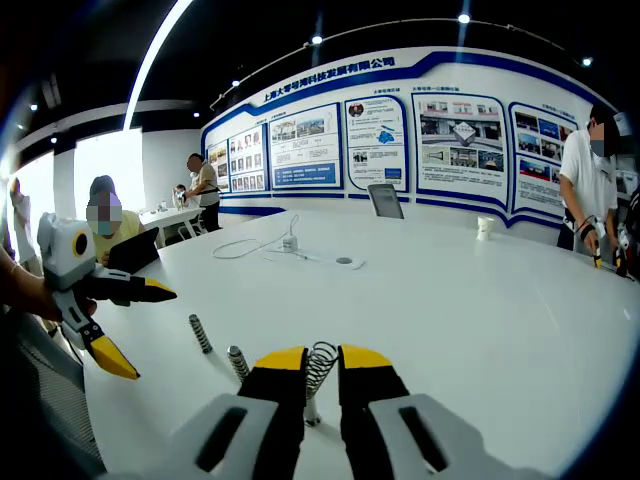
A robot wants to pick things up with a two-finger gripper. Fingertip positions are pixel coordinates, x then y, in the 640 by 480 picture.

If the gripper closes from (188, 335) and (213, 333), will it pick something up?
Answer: Yes

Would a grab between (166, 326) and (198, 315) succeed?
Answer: No

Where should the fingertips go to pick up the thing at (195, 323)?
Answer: [[188, 336], [213, 333]]

